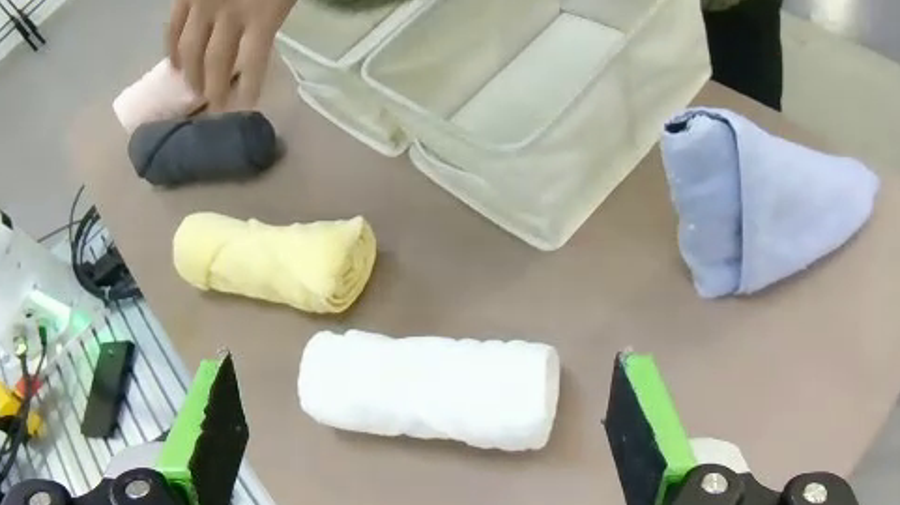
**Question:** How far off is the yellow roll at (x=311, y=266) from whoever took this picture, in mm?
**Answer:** 608 millimetres.

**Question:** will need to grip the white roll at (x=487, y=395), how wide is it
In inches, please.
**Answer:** 3.2 inches.

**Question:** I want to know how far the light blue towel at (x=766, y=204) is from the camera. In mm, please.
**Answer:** 443 millimetres.

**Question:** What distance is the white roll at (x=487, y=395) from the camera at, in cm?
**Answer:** 47.2 centimetres.

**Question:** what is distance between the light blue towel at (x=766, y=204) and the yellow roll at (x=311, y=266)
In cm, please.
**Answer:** 38.8 centimetres.

